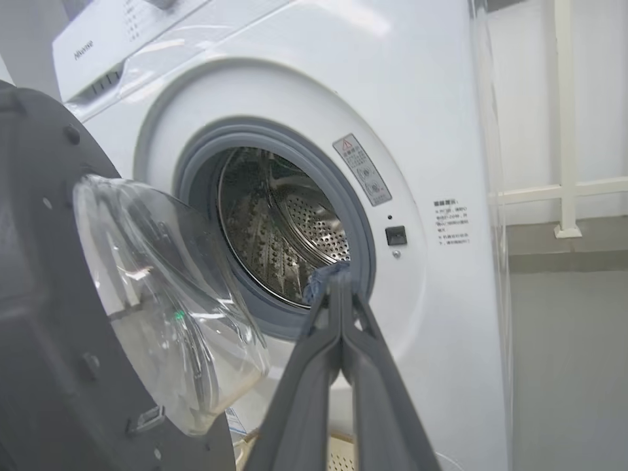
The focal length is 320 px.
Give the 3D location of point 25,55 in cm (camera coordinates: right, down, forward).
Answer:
(-95.4, -59.5, 105.5)

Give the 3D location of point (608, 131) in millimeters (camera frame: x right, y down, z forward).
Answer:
(790, -281, 795)

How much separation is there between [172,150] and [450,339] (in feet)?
1.417

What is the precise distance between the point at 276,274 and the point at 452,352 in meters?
0.424

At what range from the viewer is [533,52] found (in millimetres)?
794

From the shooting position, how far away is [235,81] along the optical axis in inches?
14.30

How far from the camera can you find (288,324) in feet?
1.670

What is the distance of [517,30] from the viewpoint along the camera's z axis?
2.603 feet

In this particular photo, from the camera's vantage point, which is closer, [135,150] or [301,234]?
[135,150]

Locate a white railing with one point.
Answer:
[566,190]

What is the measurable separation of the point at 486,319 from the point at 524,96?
0.811 m

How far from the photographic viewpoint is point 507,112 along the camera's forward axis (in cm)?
87.3

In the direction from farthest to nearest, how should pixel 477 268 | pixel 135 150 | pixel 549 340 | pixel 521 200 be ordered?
1. pixel 521 200
2. pixel 549 340
3. pixel 135 150
4. pixel 477 268

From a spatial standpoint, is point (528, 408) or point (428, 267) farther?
point (528, 408)

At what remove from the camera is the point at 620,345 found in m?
0.621

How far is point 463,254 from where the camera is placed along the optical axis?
305 millimetres

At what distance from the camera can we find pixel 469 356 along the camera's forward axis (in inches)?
13.59

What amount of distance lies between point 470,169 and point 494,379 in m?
0.235
